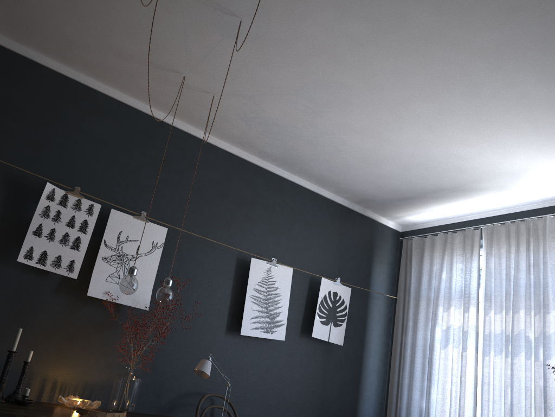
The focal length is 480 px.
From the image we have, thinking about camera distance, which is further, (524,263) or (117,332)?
(524,263)

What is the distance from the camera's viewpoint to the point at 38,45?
3356mm

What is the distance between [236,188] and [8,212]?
1.83 metres

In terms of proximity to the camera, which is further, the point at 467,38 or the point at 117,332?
the point at 117,332

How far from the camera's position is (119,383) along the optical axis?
3163 mm

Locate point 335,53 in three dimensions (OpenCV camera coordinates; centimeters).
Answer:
(35, -98, 291)

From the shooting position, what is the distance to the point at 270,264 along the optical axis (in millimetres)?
4290

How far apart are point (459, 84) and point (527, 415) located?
2546mm

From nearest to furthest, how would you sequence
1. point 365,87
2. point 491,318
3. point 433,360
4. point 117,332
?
point 365,87 → point 117,332 → point 491,318 → point 433,360

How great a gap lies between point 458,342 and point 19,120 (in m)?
4.03

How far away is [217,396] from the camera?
3.78m

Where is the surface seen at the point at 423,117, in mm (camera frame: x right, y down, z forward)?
(1029, -696, 3399)

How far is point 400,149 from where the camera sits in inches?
152

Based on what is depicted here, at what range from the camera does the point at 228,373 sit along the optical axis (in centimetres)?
397

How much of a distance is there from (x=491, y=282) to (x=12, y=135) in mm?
4032

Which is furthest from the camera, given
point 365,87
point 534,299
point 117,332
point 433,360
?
point 433,360

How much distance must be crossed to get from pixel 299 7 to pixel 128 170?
188 cm

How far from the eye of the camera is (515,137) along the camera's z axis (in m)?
3.44

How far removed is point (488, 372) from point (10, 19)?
14.6 feet

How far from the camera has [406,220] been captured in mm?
5369

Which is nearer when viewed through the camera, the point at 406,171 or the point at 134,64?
the point at 134,64

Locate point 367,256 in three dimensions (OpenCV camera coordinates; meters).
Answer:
(0.97, 0.44, 5.19)

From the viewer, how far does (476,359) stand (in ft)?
13.7
